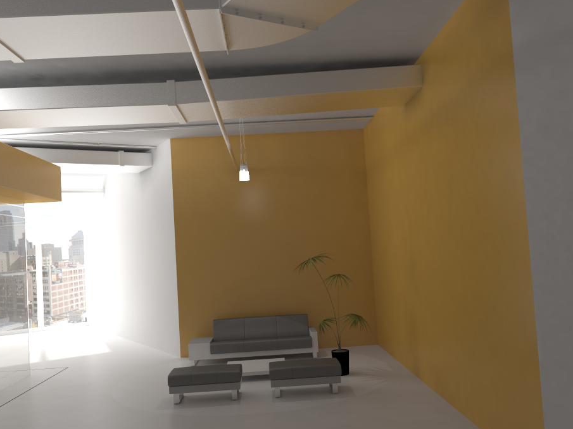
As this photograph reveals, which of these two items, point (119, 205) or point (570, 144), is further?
point (119, 205)

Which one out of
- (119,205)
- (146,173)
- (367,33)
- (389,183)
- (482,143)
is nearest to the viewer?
(482,143)

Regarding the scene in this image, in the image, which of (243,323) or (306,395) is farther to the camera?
(243,323)

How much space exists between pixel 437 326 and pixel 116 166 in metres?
7.97

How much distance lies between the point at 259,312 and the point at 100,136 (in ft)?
15.6

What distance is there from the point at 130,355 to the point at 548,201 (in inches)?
382

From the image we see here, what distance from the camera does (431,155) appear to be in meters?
7.21

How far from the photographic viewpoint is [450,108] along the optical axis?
6.41m

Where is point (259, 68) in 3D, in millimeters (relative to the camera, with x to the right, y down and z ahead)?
(-366, -1964, 7577)

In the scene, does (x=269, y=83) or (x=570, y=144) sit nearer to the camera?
(x=570, y=144)

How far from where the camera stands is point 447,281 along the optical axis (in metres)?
6.85

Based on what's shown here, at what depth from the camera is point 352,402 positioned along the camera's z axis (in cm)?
735

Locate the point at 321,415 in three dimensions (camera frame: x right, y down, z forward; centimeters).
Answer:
(43, 246, 684)

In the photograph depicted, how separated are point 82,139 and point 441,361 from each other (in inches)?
317

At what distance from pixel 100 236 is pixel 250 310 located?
7101mm

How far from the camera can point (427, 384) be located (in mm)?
8004

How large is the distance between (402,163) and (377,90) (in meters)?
1.64

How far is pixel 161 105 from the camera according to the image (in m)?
7.33

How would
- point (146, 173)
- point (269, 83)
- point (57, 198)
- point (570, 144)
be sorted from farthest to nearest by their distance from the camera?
point (146, 173) > point (57, 198) > point (269, 83) > point (570, 144)

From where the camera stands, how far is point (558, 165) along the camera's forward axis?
14.6 ft

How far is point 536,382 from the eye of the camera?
467 cm

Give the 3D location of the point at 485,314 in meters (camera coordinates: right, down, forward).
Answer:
(2.02, 1.01, 5.68)

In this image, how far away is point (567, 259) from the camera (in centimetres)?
439
